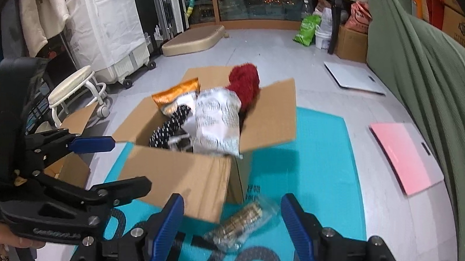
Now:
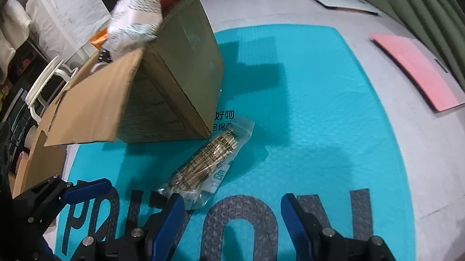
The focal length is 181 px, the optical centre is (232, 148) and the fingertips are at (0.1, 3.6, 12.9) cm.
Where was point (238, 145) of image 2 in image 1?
[263, 215]
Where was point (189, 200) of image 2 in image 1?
[226, 245]
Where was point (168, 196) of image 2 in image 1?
[212, 242]
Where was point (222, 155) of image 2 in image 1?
[252, 220]
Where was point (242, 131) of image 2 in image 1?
[266, 205]
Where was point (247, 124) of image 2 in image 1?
[271, 203]
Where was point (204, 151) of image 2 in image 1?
[241, 215]
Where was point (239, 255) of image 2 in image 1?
out of view
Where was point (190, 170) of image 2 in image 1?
[231, 227]
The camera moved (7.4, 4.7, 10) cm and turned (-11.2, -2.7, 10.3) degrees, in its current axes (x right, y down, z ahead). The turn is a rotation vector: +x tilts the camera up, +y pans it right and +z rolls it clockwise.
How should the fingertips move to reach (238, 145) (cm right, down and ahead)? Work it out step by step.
Match in image 1: (263, 215)
Lens distortion: too large to triangulate
Estimated depth ≈ 19.7 cm
Right of the camera = (x - centre x) × depth / focal length = (238 - 232) × 19.7 / 181 = 0.7 cm
Down from the camera = (y - centre y) × depth / focal length = (145 - 148) × 19.7 / 181 = -0.3 cm
From the fingertips = (right, down, depth) - fingertips = (0.7, -0.3, 19.7) - (0.1, 3.6, 12.9) = (0.6, -3.9, 6.8) cm
Between the fingers? no
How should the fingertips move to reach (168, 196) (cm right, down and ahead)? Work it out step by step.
Match in image 1: (212, 242)
Lens distortion: large, but it has little effect on this depth
Without the rotation = (212, 242) rotated by (11.2, 2.7, -10.3) degrees = (235, 202)
Shift in x = 235 - 168 = 67 px
Pixels from centre = 235 - 232 = 3 px
Depth = (focal length × move right - pixels from centre × move ahead) / shift = (181 × 7.4 - 3 × 10) / 67 = (1339.4 - 30) / 67 = 1309.4 / 67 = 19.5 cm
Right of the camera ≈ -7.4 cm
Down from the camera ≈ 5.6 cm
From the fingertips = (right, down, depth) - fingertips = (-7.4, 5.6, 19.5) - (0.1, 3.6, 12.9) = (-7.5, 2.0, 6.6) cm
Between the fingers? no
